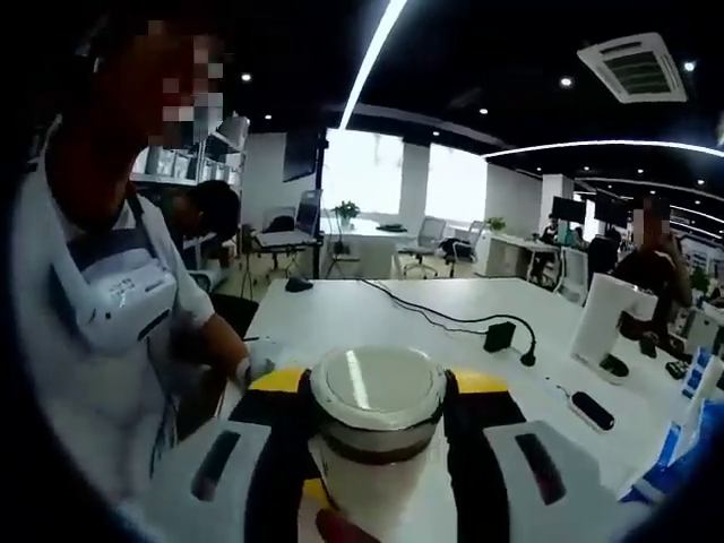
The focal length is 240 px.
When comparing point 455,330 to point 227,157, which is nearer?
point 455,330

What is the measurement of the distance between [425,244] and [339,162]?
2.543m

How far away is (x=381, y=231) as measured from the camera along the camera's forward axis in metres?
2.711

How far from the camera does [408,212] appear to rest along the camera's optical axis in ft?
16.833

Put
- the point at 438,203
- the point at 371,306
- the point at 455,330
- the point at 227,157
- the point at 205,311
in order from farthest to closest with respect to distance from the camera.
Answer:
the point at 438,203, the point at 227,157, the point at 371,306, the point at 455,330, the point at 205,311

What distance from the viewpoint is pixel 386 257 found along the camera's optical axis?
3.034 meters

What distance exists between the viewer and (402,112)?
3.636 m

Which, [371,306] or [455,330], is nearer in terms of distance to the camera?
[455,330]

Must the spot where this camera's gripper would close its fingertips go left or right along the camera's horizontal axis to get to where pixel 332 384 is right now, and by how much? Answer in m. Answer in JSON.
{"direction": "left", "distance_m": 0.029}

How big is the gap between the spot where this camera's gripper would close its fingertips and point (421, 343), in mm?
421

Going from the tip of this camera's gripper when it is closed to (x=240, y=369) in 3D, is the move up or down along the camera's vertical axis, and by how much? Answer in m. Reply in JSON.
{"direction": "down", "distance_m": 0.105}

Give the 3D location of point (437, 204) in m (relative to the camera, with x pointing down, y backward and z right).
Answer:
(-1.380, -5.207, 1.451)

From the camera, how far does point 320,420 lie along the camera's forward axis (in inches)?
3.12

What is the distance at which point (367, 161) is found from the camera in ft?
15.469

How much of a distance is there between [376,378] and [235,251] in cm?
424.0

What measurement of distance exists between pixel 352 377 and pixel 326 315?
54.5 cm

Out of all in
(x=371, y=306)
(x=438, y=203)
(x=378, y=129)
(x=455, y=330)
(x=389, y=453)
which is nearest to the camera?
(x=389, y=453)

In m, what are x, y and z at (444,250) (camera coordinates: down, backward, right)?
(-0.187, -3.093, 0.939)

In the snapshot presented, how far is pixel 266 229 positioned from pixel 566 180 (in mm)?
6449

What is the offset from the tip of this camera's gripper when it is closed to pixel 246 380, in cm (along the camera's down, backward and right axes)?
(12.0, -16.4, -20.4)

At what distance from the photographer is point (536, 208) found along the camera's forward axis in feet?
17.396

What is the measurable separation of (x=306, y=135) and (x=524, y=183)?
6.108 m

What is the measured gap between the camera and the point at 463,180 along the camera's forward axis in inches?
204.26

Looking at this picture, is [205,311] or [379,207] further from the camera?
[379,207]

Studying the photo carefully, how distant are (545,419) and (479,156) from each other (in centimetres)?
618.4

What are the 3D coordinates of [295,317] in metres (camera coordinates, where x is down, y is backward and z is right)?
(0.138, -0.591, -0.203)

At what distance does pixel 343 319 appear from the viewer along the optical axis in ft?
1.988
